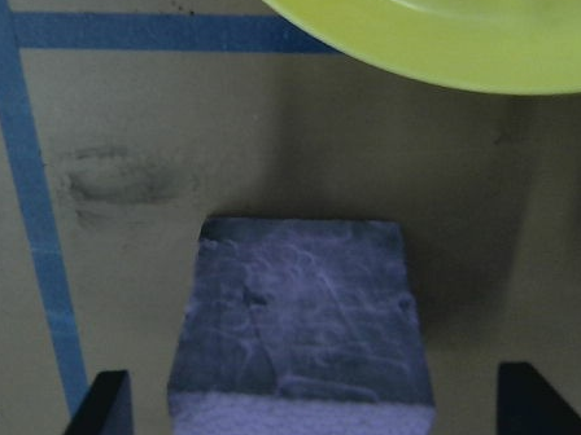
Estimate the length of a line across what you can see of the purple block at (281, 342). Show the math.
Real size ≈ 5.8 cm
Edge pixels: (178, 342), (422, 342)
Size in the image = 422 − 178 = 244 px
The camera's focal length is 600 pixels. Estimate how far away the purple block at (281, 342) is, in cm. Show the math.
Depth = focal length × real size ÷ size in the image = 600 × 5.8 ÷ 244 = 14.3 cm
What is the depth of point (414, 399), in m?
0.13
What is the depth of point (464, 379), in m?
0.21
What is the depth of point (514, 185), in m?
0.17
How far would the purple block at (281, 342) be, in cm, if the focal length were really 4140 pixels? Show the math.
Depth = focal length × real size ÷ size in the image = 4140 × 5.8 ÷ 244 = 98.4 cm
